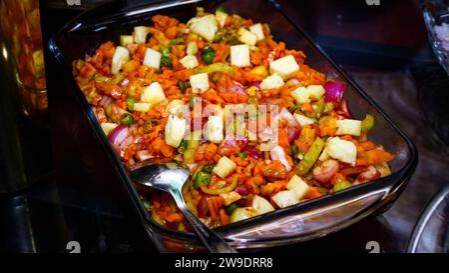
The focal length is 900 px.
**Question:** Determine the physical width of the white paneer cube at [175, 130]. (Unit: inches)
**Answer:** 0.6 inches.

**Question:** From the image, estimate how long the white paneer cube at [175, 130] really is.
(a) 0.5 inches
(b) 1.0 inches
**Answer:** b

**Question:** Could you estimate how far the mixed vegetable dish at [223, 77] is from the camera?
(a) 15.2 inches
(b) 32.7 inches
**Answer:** b

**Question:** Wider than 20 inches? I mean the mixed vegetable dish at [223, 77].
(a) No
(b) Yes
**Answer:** a

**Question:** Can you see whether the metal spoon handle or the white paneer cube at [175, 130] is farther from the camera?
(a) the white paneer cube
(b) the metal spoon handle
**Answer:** a

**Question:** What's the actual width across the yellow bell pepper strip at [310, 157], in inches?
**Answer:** 0.4 inches.

